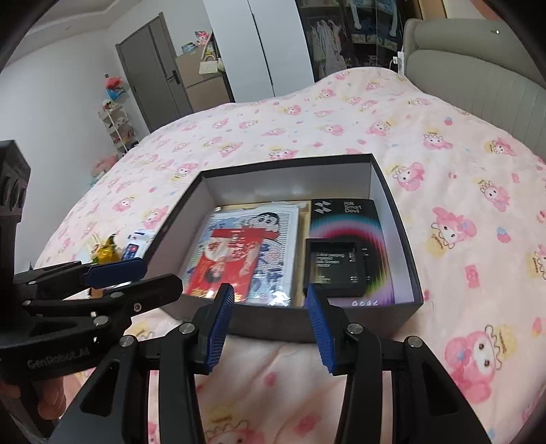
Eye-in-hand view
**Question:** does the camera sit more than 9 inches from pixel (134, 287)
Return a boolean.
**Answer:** False

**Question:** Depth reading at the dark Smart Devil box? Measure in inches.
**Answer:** 11.4

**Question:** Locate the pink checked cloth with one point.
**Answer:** Not in view

